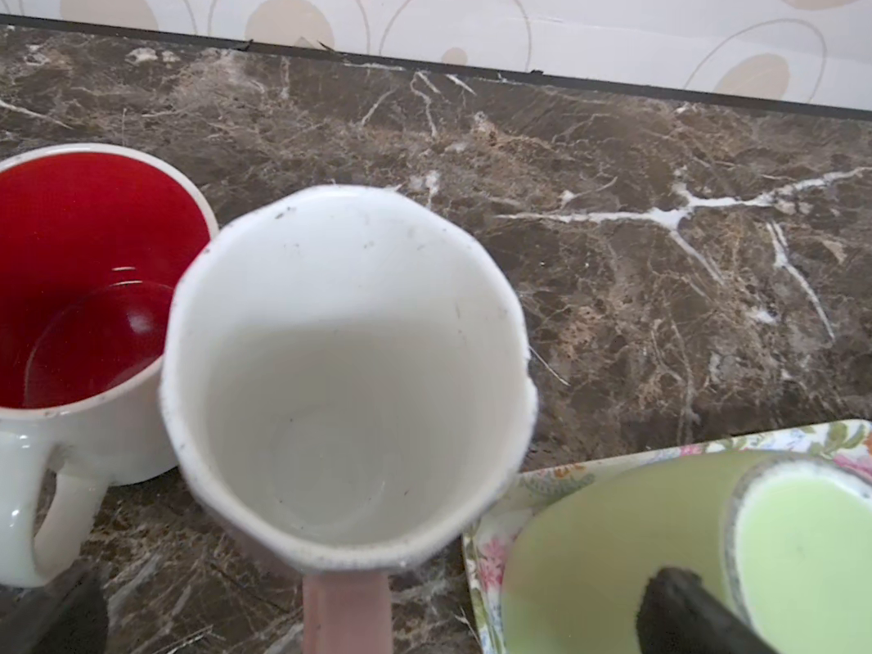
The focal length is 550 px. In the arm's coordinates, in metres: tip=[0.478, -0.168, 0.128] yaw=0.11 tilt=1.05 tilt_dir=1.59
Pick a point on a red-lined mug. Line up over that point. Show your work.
Red-lined mug: pixel (47, 258)
Spot straight below the gripper: (360, 607)
Offset right in the image ≈ -0.104 m
Offset up in the image ≈ 0.104 m
Image right, in the arm's axes = (cos(yaw), sin(yaw)) = (cos(0.11), sin(0.11)) = (0.994, 0.110)
Image up, in the arm's axes = (-sin(yaw), cos(yaw)) = (-0.110, 0.994)
Move = offset right * image right + offset up * image up = -0.104 * (0.994, 0.110) + 0.104 * (-0.110, 0.994) = (-0.115, 0.092) m
New position = tip + move = (0.478, -0.168) + (-0.115, 0.092) = (0.363, -0.076) m
Length of the move = sqrt((-0.115)^2 + 0.092^2) = 0.147 m
Lined up to begin with (within 0.02 m)? 0.147 >= 0.02, so no
